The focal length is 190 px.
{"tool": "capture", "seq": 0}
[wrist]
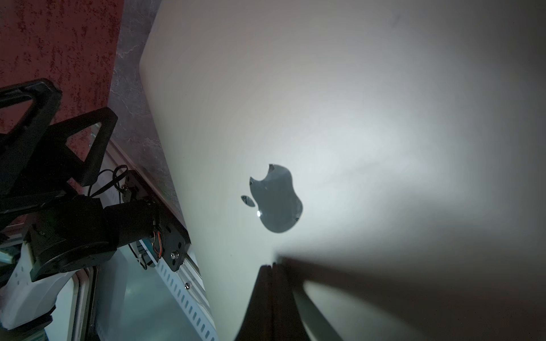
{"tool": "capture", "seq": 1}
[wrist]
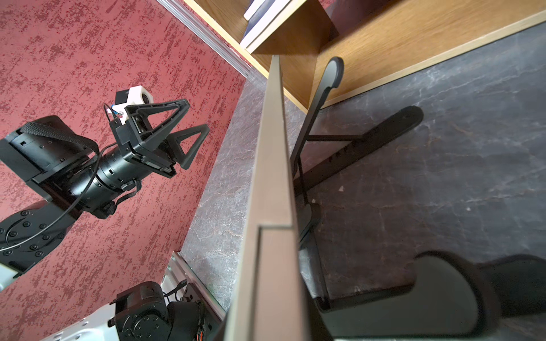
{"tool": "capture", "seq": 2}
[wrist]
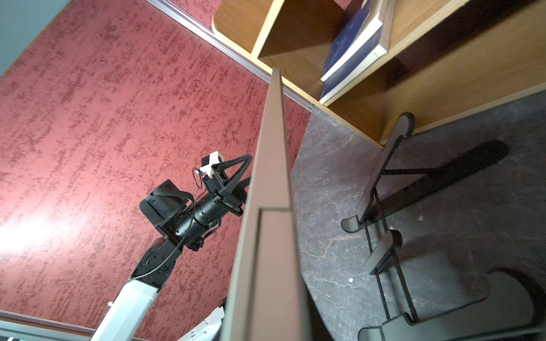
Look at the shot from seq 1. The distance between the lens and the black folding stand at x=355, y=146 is 0.277 meters.
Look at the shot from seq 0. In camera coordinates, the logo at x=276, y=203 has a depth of 0.091 meters.
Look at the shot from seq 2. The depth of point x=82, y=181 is 0.607 meters.
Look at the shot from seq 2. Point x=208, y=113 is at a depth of 0.775 meters.
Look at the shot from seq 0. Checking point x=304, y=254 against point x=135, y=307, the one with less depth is point x=304, y=254.
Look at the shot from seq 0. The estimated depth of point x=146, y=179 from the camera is 0.373 meters.
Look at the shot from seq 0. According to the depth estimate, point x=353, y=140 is 0.063 meters from the camera.
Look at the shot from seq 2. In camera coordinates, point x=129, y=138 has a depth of 0.670 meters.
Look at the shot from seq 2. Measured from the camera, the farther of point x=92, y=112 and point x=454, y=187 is point x=92, y=112.
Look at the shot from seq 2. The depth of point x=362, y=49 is 0.281 meters.
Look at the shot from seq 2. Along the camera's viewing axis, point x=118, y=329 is 0.321 meters out.
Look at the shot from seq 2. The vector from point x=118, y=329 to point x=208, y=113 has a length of 0.650 meters.
